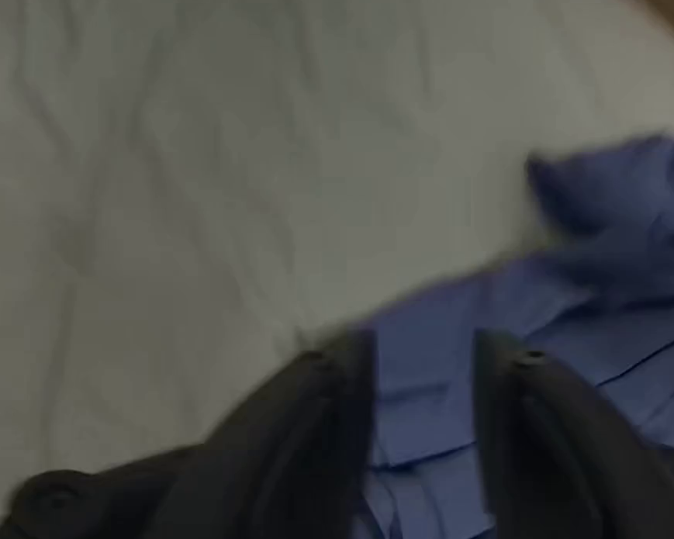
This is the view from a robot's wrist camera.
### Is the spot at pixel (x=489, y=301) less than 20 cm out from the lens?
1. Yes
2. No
2

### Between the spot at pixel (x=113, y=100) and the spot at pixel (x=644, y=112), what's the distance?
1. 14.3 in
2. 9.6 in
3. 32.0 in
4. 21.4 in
4

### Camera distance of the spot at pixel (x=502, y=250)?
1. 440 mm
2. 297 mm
2

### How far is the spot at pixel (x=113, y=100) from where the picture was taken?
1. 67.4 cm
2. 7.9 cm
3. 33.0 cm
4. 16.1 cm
3

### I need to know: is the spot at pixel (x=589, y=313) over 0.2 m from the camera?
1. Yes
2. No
1

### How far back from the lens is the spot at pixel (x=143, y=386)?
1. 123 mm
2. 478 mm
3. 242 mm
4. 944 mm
3

